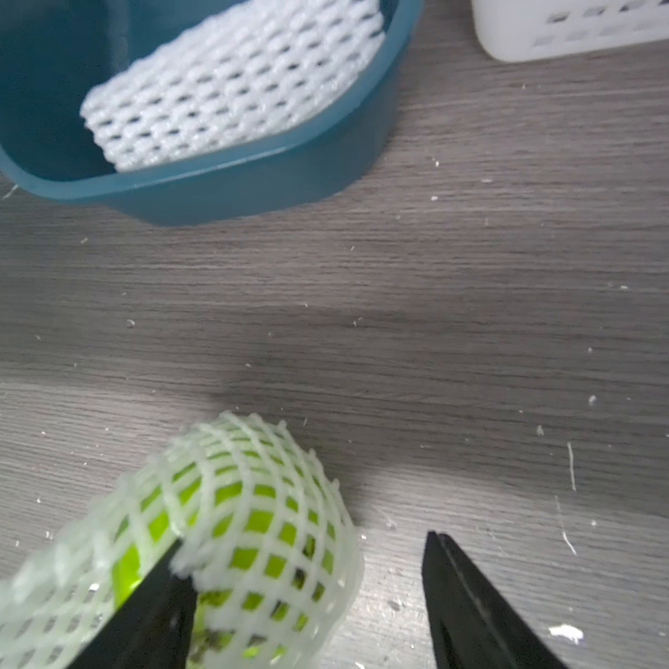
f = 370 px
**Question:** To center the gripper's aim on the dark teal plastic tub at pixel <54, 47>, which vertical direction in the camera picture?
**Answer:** Up.

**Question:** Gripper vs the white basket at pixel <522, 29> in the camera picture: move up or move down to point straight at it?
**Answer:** Up.

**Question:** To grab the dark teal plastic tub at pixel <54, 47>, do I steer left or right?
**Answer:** Left.

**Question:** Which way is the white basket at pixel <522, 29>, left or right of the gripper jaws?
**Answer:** Right.

